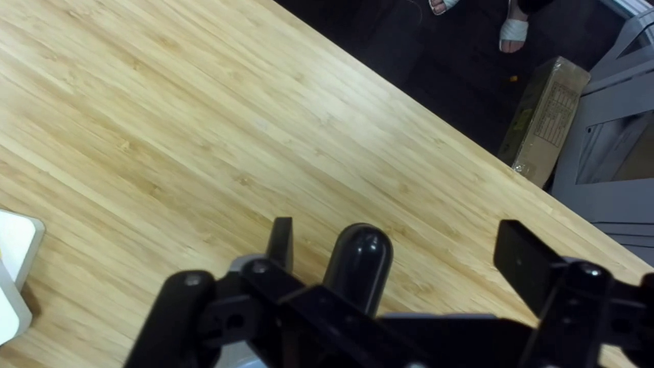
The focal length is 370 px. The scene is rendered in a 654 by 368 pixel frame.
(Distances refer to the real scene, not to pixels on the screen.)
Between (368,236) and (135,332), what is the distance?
0.176m

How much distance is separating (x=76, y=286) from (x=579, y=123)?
60.66 inches

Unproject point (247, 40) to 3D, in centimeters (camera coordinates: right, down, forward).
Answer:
(-6.0, -11.0, 28.3)

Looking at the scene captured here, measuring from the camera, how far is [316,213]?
281 mm

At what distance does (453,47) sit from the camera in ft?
4.585

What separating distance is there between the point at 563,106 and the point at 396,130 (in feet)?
4.218

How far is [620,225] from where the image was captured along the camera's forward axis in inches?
41.61

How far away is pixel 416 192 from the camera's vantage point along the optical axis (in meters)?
0.297

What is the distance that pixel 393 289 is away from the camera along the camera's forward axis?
0.941 feet

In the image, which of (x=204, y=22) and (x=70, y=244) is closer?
(x=70, y=244)

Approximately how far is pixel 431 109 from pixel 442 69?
0.158 m

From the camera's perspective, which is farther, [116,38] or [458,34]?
[458,34]

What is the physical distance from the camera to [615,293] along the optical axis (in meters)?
0.110

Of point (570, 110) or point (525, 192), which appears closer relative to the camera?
point (525, 192)

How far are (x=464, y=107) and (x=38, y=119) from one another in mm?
1370

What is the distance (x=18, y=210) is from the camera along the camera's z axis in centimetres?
24.4

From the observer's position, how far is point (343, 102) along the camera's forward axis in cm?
29.3

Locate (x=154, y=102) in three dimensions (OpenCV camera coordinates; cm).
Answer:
(-12.3, -5.9, 26.6)

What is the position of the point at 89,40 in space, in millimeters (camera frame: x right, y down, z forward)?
(-166, -101, 262)

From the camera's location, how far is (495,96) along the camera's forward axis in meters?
1.421

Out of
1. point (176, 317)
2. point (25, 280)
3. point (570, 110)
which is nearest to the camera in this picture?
point (176, 317)

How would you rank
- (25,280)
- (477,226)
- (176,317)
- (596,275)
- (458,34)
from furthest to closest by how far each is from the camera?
(458,34) > (477,226) > (25,280) > (596,275) > (176,317)

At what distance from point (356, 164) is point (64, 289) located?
21.6 centimetres
